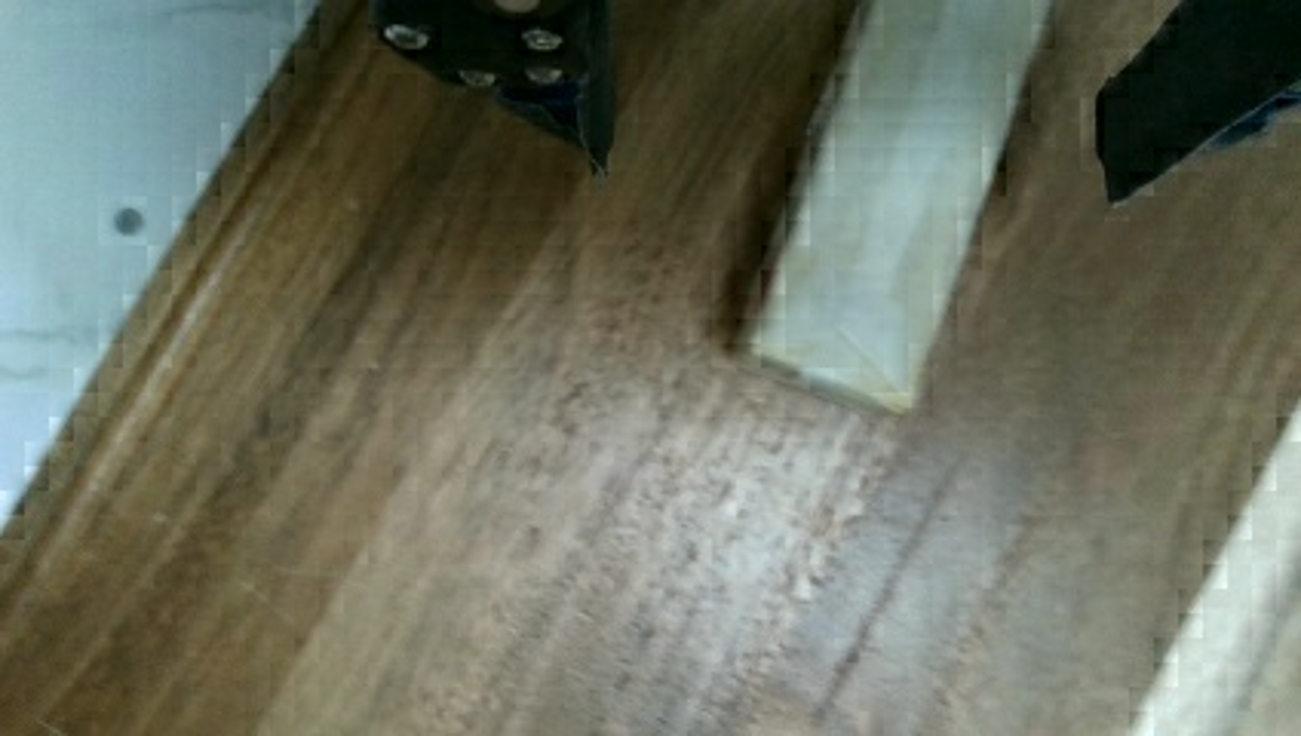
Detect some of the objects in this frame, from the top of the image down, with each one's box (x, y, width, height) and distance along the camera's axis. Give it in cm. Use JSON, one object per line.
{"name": "light wooden block", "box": [746, 0, 303, 411], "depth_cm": 18.4}
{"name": "white panel", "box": [0, 0, 313, 524], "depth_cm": 21.2}
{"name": "white panel", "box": [1132, 411, 169, 325], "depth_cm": 20.6}

